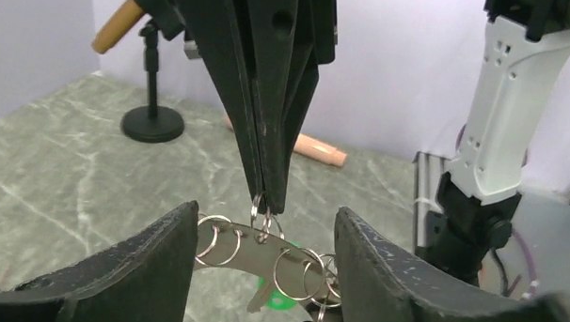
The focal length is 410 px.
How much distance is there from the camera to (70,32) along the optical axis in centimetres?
78.4

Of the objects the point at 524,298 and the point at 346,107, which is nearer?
the point at 524,298

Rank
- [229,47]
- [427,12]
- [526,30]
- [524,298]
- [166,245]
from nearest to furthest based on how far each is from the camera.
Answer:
1. [166,245]
2. [229,47]
3. [526,30]
4. [524,298]
5. [427,12]

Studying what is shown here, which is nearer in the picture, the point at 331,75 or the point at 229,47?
the point at 229,47

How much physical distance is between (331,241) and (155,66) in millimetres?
400

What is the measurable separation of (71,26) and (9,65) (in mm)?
158

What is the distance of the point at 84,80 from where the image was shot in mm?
834

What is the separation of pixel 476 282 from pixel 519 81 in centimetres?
29.1

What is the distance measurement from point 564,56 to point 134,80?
2.516ft

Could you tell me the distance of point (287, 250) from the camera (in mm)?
180

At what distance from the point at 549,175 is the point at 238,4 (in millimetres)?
794

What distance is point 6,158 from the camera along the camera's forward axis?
0.599m

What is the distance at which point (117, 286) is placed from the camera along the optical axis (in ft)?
0.252

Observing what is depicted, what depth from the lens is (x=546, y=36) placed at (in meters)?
0.327

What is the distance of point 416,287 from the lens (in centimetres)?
7.6

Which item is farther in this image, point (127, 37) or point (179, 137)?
point (127, 37)

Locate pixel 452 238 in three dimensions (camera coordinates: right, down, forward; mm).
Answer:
(214, 100, 515)

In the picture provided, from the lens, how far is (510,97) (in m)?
0.374

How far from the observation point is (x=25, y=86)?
718 millimetres

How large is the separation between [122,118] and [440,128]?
0.582 m

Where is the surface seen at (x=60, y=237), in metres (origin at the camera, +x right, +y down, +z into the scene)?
(-0.277, 0.095, 0.495)

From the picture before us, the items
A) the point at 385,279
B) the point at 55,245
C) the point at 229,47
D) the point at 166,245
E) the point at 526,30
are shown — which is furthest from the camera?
the point at 55,245

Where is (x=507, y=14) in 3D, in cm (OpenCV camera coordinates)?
(19.2, -12.6, 35.0)
